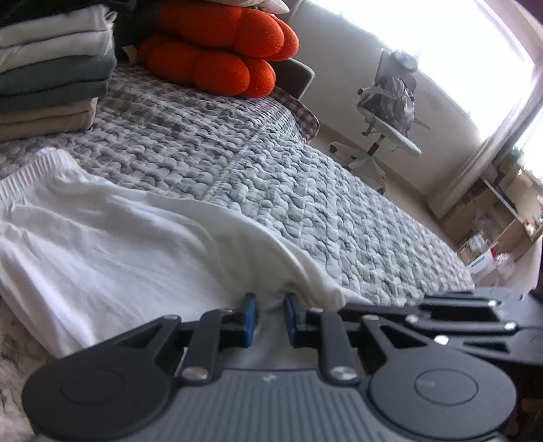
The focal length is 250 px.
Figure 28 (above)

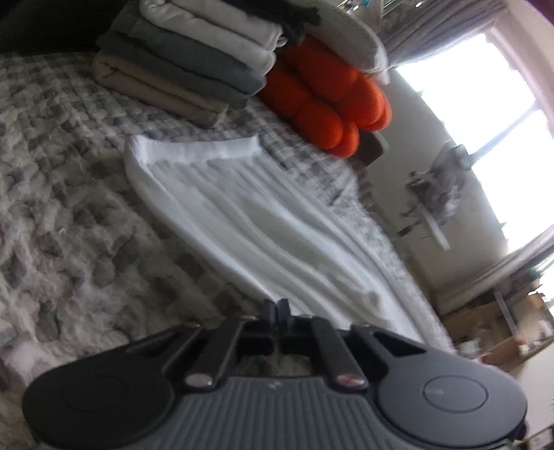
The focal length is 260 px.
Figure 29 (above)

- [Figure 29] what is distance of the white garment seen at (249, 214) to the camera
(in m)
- 0.243 meters
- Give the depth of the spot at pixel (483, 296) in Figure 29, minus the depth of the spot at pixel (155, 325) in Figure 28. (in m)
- 1.875 meters
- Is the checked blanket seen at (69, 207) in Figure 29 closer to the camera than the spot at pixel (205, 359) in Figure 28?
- nope
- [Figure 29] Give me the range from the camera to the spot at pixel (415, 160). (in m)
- 2.036 meters
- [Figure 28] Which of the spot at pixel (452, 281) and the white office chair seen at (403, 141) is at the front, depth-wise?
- the spot at pixel (452, 281)
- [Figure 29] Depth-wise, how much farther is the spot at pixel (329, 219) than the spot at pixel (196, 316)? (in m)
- 0.217 meters
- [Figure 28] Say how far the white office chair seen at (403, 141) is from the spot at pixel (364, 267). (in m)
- 1.608 meters
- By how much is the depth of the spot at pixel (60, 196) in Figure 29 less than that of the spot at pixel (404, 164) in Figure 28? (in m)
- 2.112 meters
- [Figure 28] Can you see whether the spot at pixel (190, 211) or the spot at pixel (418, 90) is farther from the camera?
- the spot at pixel (418, 90)
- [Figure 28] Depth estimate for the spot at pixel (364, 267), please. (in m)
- 0.273 meters
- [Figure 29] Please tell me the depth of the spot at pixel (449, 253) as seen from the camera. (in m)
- 2.225 meters
